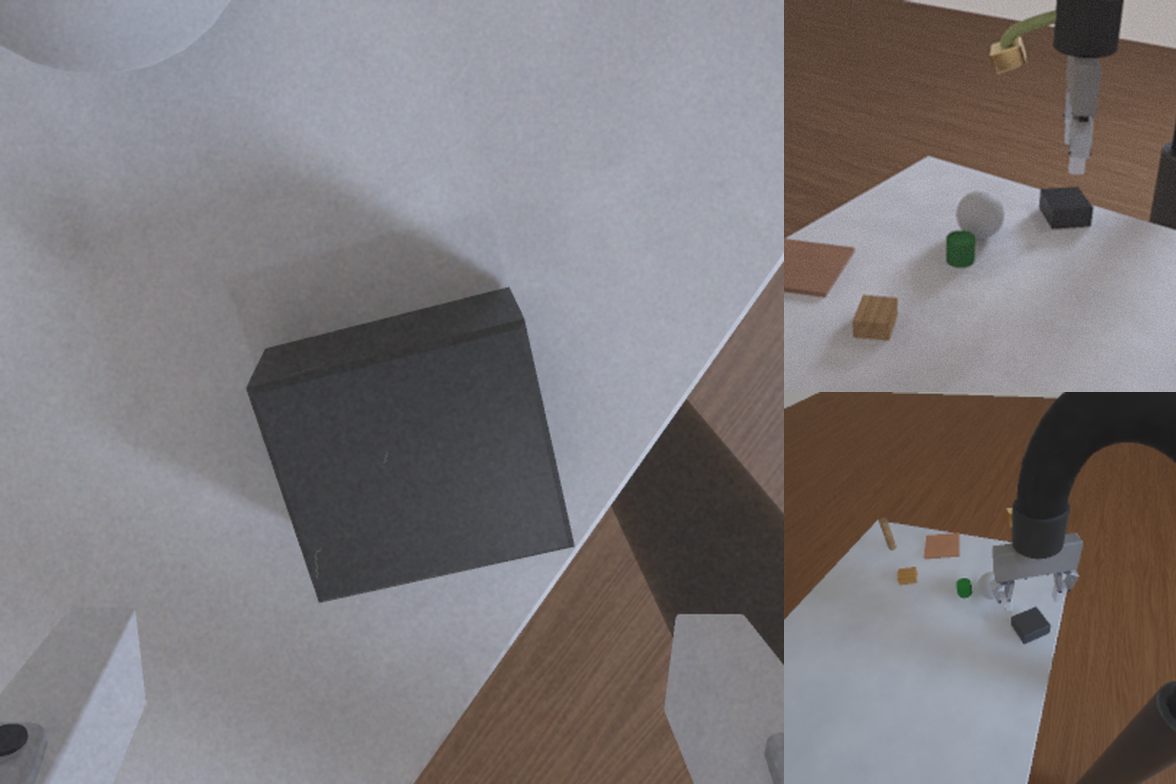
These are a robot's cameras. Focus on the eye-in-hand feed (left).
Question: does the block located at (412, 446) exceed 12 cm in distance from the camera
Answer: yes

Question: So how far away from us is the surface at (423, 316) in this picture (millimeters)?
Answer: 189 mm

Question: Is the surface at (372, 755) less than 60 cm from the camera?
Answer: yes

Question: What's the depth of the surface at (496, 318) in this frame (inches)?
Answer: 6.8 in

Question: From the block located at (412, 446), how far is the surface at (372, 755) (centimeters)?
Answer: 10.7 cm

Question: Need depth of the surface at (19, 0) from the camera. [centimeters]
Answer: 13.0 cm

